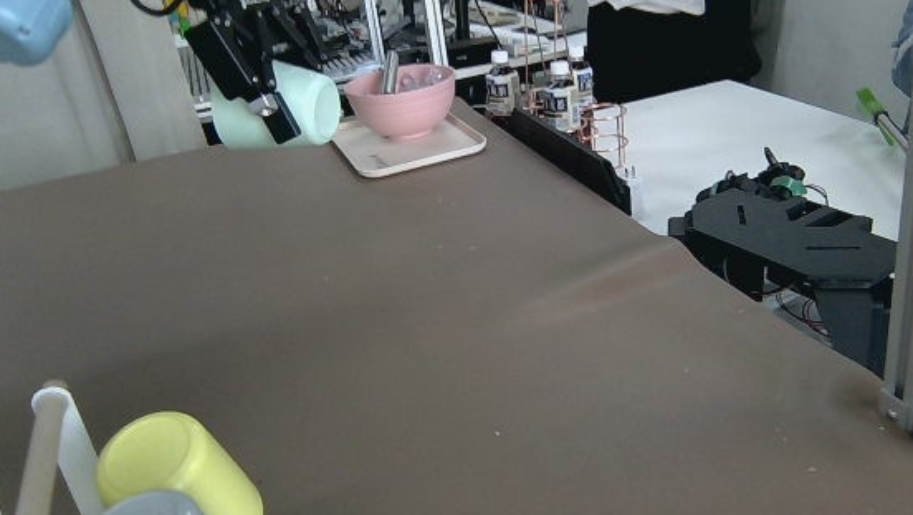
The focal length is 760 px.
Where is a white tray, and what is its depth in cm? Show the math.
Location: (376, 156)
Edge pixels: (338, 148), (485, 143)
Apparent span = √((485 - 338)² + (148 - 143)²) = 147 px
Physical span ≈ 26.4 cm
Depth = focal length × physical span / apparent span = 760 × 26.4 / 147 = 136.5 cm
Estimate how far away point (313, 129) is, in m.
0.678
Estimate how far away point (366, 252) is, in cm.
95.9
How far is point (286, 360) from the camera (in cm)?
75.5
